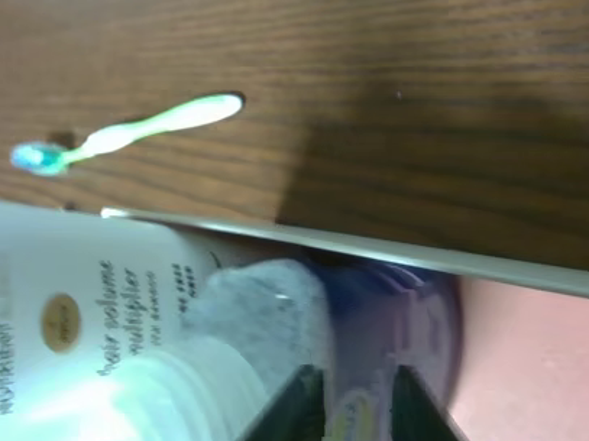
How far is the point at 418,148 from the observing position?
196mm

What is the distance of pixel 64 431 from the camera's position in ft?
0.34

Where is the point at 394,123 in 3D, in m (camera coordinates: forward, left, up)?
(0.203, -0.044, 0.042)

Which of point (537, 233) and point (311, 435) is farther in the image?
point (537, 233)

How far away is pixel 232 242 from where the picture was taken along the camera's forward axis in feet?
0.51

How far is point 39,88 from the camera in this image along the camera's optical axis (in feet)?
1.23

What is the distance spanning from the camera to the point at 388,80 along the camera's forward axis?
206 millimetres

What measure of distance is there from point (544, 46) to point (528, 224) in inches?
2.67

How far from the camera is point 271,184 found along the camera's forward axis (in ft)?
0.79

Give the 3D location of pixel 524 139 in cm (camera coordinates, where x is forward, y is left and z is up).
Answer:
(17.0, -8.8, 3.1)

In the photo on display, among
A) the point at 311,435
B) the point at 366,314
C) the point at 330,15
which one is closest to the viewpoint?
the point at 311,435

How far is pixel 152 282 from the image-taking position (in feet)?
0.41

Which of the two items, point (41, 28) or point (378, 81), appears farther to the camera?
point (41, 28)

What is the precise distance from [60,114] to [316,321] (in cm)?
31.1

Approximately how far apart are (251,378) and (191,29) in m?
0.23

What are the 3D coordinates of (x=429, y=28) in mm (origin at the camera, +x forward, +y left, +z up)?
(196, -58, 82)

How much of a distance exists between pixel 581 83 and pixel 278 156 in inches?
5.43

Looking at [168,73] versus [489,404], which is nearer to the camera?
[489,404]

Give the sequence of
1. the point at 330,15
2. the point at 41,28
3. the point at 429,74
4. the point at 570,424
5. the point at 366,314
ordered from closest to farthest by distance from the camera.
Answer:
the point at 366,314 → the point at 570,424 → the point at 429,74 → the point at 330,15 → the point at 41,28

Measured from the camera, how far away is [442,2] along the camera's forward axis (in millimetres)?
194

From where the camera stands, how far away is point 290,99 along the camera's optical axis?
0.24 m

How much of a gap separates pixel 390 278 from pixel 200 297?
6.0 cm

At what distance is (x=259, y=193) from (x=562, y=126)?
0.470ft
